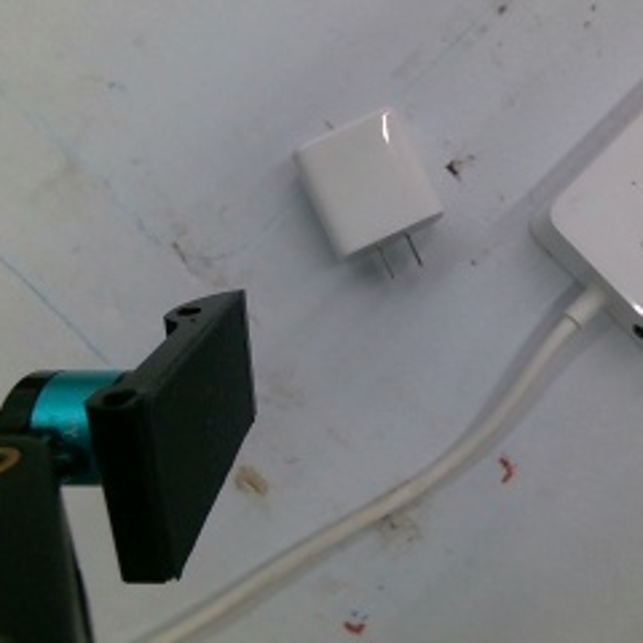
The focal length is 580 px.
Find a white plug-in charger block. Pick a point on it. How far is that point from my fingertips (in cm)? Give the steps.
Where the fingertips would meet: at (456, 332), depth ≈ 11.2 cm
White plug-in charger block: at (373, 199), depth ≈ 23.4 cm
Ahead = object depth - fingertip depth = 23.4 - 11.2 = 12.2 cm
Right of the fingertips ≈ -2.2 cm
Down from the fingertips ≈ -5.1 cm
Straight-line distance = √(ahead² + right² + down²) = √(12.2² + (-2.2)² + (-5.1)²) = 13.4 cm
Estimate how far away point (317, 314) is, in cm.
25.7
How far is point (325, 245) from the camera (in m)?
0.26
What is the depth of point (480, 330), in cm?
26.0
